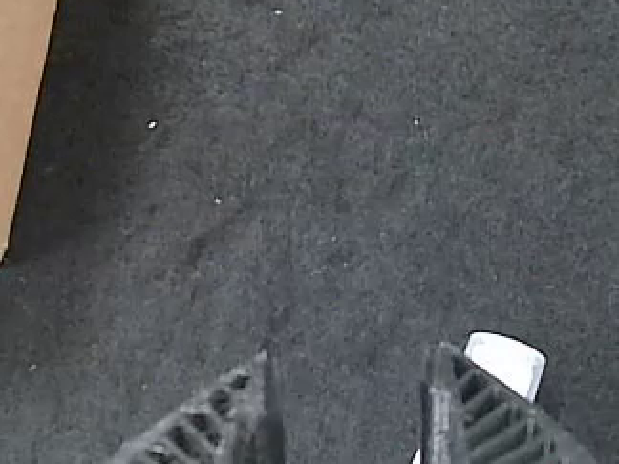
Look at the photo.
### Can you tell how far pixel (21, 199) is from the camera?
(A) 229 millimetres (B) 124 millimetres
(A)

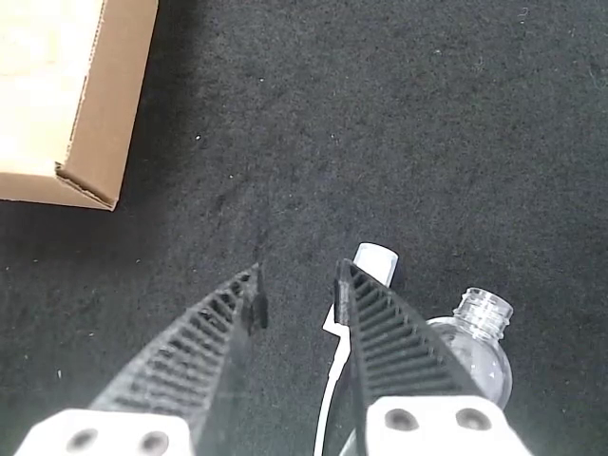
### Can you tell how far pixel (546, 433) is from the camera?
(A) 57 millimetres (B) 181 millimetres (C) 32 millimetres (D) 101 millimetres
(B)

